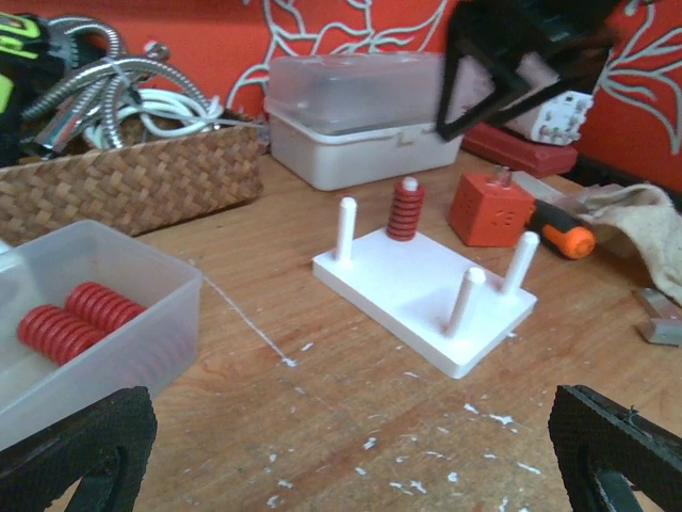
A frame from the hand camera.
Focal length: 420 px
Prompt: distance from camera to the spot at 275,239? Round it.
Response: Approx. 16 in

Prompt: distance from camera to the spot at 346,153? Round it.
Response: Approx. 19 in

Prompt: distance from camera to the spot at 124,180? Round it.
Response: Approx. 14 in

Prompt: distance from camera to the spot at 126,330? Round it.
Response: Approx. 8 in

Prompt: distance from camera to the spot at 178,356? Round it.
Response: Approx. 10 in

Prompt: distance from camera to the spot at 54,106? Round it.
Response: Approx. 14 in

